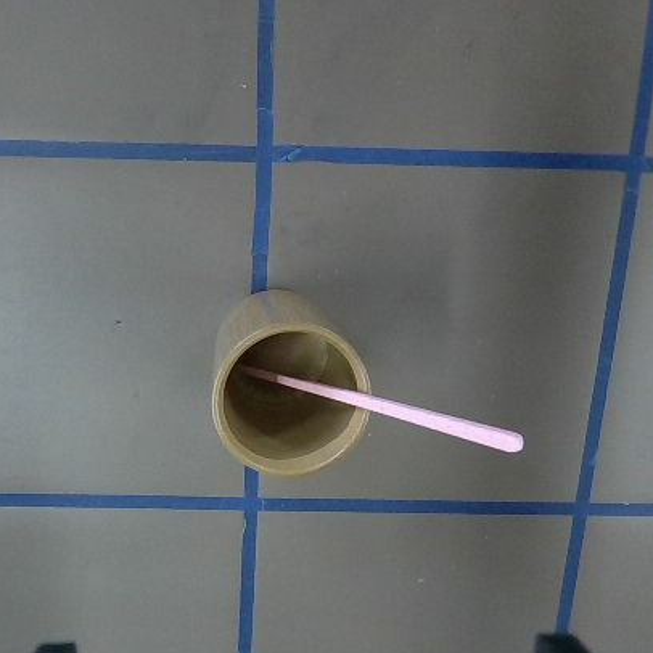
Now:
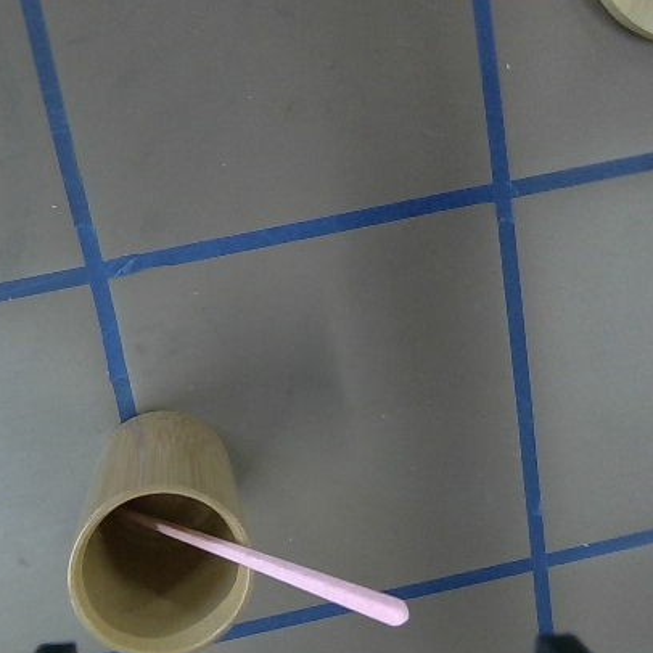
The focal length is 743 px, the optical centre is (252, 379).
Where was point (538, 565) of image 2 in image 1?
[578, 511]
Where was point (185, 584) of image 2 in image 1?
[293, 431]
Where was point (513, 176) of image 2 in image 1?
[648, 152]
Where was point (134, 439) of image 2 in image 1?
[271, 300]
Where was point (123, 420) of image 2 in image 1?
[252, 292]
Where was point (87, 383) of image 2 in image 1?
[231, 251]
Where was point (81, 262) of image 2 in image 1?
[253, 142]
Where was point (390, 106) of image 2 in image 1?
[556, 65]
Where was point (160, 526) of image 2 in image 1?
[280, 378]
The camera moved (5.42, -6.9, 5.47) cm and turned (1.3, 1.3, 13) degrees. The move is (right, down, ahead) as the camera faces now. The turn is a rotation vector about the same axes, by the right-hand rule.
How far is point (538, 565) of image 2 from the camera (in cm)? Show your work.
Same point in image 1: (578, 511)
Lens distortion: small
With the camera's turn undone = (578, 511) rotated by (-1.3, -1.3, -13) degrees = (582, 452)
Disparity in y = 452 - 565 = -113 px
Pixels from centre = 452 - 379 = 73 px
Depth = (focal length * move down - pixels from centre * move ahead) / disparity = (743 * (-6.9) - 73 * 5.47) / (-113) = (-5126.7 - 399.31) / (-113) = -5526.01 / (-113) = 48.9 cm
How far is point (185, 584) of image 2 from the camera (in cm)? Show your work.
Same point in image 1: (293, 431)
Lens distortion: small
With the camera's turn undone = (293, 431) rotated by (-1.3, -1.3, -13) degrees = (289, 439)
Disparity in y = 439 - 584 = -145 px
Pixels from centre = 439 - 379 = 60 px
Depth = (focal length * move down - pixels from centre * move ahead) / disparity = (743 * (-6.9) - 60 * 5.47) / (-145) = (-5126.7 - 328.2) / (-145) = -5454.9 / (-145) = 37.6 cm
